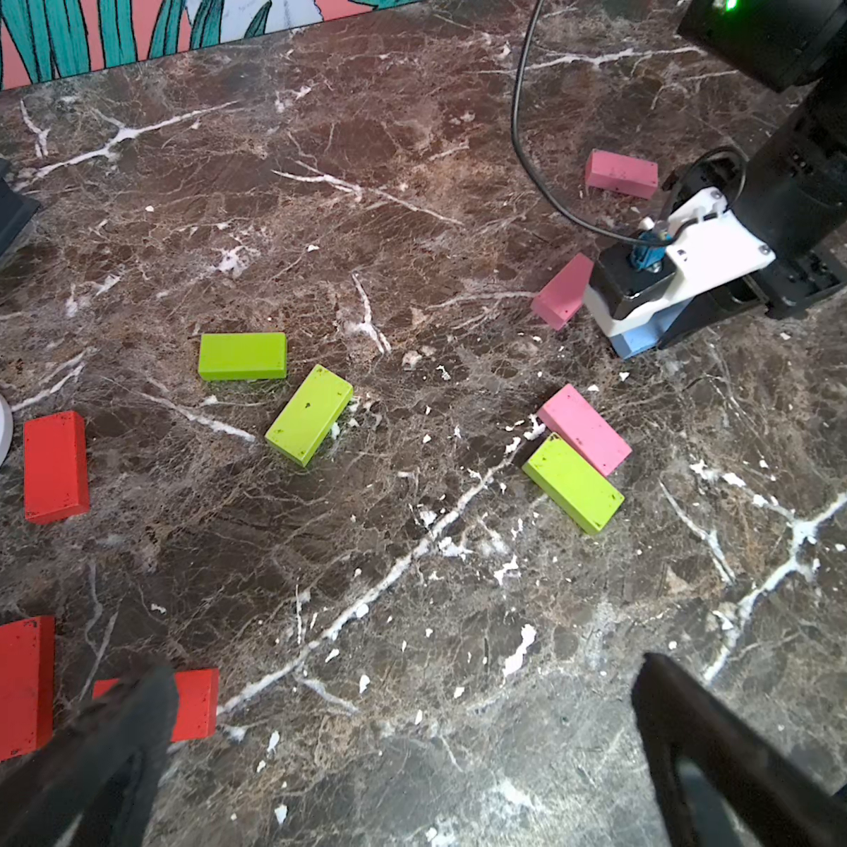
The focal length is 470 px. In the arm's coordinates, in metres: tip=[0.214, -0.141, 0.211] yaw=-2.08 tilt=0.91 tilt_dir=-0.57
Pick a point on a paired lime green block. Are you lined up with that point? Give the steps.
Paired lime green block: pixel (557, 469)
Where the gripper would land if lowered vertically: (373, 660)
Gap right in the image ≈ 0.118 m
Gap up in the image ≈ 0.107 m
Image right, in the arm's axes = (cos(yaw), sin(yaw)) = (cos(-2.08), sin(-2.08)) = (-0.487, -0.873)
Image up, in the arm's axes = (-sin(yaw), cos(yaw)) = (0.873, -0.487)
Move = gap right * image right + gap up * image up = 0.118 * (-0.487, -0.873) + 0.107 * (0.873, -0.487) = (0.036, -0.155) m
New position = tip + move = (0.214, -0.141) + (0.036, -0.155) = (0.250, -0.296) m
Distance to move = sqrt(0.036^2 + (-0.155)^2) = 0.159 m
Lined up (within 0.02 m)? 0.159 >= 0.02, so no
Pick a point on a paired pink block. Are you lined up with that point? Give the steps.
Paired pink block: pixel (567, 413)
Where the gripper would land if lowered vertically: (373, 660)
Gap right in the image ≈ 0.131 m
Gap up in the image ≈ 0.145 m
Image right, in the arm's axes = (cos(yaw), sin(yaw)) = (cos(-2.08), sin(-2.08)) = (-0.487, -0.873)
Image up, in the arm's axes = (-sin(yaw), cos(yaw)) = (0.873, -0.487)
Move = gap right * image right + gap up * image up = 0.131 * (-0.487, -0.873) + 0.145 * (0.873, -0.487) = (0.063, -0.185) m
New position = tip + move = (0.214, -0.141) + (0.063, -0.185) = (0.277, -0.326) m
Distance to move = sqrt(0.063^2 + (-0.185)^2) = 0.195 m
Lined up (within 0.02 m)? 0.195 >= 0.02, so no
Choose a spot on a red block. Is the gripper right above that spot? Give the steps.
Red block: pixel (12, 718)
Where the gripper would land if lowered vertically: (373, 660)
Gap right in the image ≈ -0.183 m
Gap up in the image ≈ -0.024 m
Image right, in the arm's axes = (cos(yaw), sin(yaw)) = (cos(-2.08), sin(-2.08)) = (-0.487, -0.873)
Image up, in the arm's axes = (-sin(yaw), cos(yaw)) = (0.873, -0.487)
Move = gap right * image right + gap up * image up = -0.183 * (-0.487, -0.873) + (-0.024) * (0.873, -0.487) = (0.068, 0.171) m
New position = tip + move = (0.214, -0.141) + (0.068, 0.171) = (0.282, 0.030) m
Distance to move = sqrt(0.068^2 + 0.171^2) = 0.184 m
Lined up (within 0.02 m)? 0.184 >= 0.02, so no
